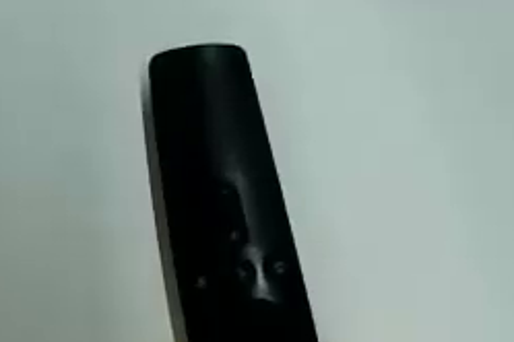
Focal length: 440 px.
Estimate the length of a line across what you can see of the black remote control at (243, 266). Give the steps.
Actual span ≈ 3.5 cm
Opposite edges: (178, 283), (297, 253)
Apparent span = sqrt((297 - 178)^2 + (283 - 253)^2) = 123 px
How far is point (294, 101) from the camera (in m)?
0.17
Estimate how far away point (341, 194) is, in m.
0.15
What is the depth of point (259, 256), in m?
0.12
